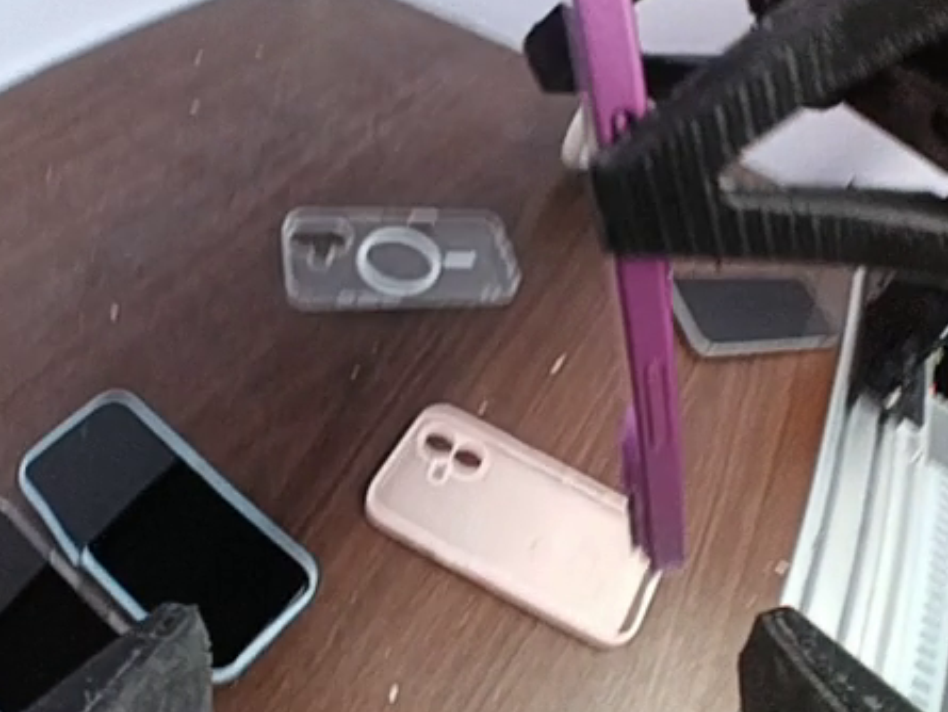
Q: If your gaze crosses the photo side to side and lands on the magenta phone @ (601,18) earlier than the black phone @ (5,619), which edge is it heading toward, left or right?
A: left
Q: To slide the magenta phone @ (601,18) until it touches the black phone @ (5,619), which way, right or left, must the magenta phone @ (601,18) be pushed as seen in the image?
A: left
